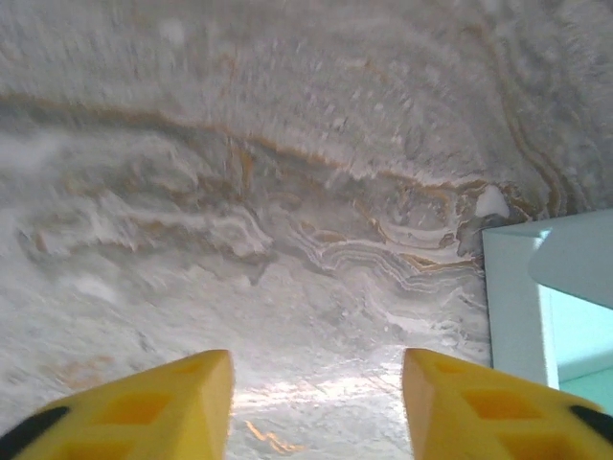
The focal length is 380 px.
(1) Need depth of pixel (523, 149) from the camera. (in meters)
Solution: 0.208
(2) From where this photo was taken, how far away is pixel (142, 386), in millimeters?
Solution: 71
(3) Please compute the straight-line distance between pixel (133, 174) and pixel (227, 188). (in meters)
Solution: 0.040
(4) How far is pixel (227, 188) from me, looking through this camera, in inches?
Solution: 6.8
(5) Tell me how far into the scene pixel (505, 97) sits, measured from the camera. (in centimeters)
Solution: 20.3
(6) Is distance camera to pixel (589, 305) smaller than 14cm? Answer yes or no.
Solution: no
